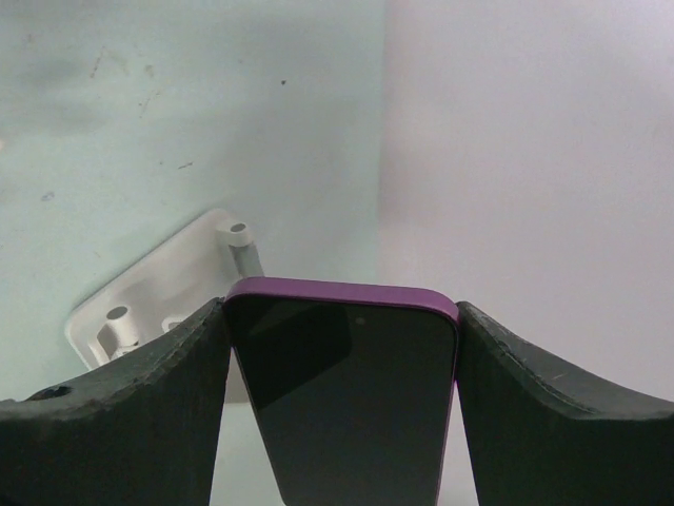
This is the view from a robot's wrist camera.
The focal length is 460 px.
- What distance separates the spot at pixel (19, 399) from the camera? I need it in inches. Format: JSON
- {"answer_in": 7.9}
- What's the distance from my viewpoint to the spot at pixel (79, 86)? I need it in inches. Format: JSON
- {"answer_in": 7.6}
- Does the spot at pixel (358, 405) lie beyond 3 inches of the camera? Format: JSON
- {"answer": true}
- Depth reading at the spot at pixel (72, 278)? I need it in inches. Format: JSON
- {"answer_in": 8.3}
